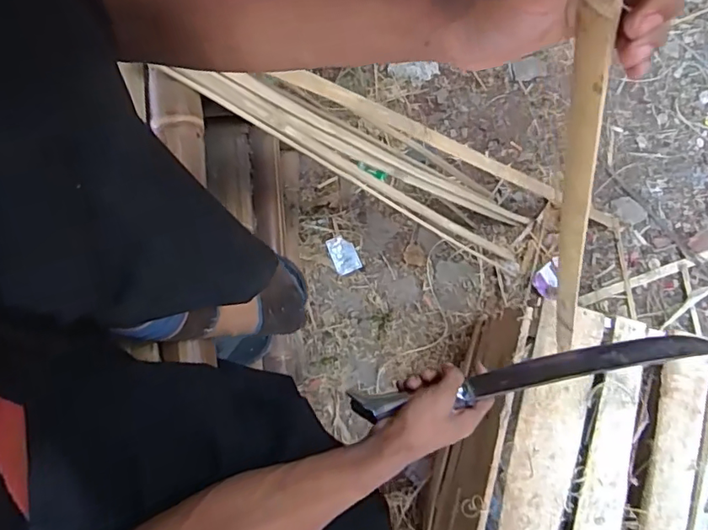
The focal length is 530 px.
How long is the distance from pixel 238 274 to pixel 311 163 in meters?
0.91

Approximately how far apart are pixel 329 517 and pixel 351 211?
868 mm

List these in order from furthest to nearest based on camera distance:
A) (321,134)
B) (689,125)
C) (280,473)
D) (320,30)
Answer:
1. (689,125)
2. (321,134)
3. (280,473)
4. (320,30)

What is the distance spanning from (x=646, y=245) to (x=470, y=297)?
454mm

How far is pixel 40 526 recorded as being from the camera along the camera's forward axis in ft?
1.42

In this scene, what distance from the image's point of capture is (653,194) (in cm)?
126.0

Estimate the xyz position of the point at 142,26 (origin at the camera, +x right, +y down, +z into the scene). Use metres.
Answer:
(-0.123, -0.140, 0.304)

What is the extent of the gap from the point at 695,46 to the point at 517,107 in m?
0.51

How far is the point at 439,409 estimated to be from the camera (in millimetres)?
530

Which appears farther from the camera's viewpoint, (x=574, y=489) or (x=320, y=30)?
(x=574, y=489)

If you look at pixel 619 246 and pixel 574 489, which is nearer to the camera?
pixel 574 489

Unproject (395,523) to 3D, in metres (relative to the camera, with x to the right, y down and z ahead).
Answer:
(0.089, 0.522, 1.114)

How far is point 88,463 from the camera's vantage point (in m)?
0.46

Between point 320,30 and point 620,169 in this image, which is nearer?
point 320,30

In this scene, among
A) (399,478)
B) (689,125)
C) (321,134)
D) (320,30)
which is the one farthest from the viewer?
(689,125)

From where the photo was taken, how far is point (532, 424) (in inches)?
31.73

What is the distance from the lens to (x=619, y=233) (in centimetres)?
124.0

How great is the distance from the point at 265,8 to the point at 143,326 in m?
0.30

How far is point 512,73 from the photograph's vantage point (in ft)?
4.28

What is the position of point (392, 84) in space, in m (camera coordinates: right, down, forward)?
(0.100, -0.463, 1.303)

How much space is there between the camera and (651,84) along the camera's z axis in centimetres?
128.6

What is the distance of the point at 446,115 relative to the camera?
4.259 ft

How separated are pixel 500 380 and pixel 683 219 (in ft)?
3.18
